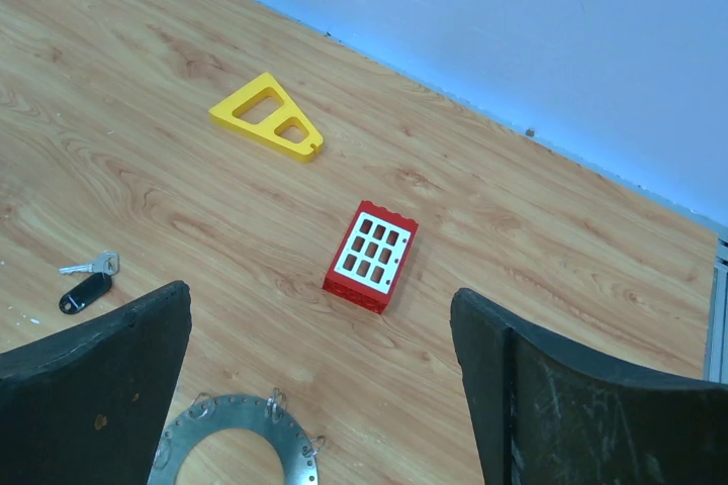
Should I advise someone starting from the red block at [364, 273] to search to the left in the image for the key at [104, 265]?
Yes
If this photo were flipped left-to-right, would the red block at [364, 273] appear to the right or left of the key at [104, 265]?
Left
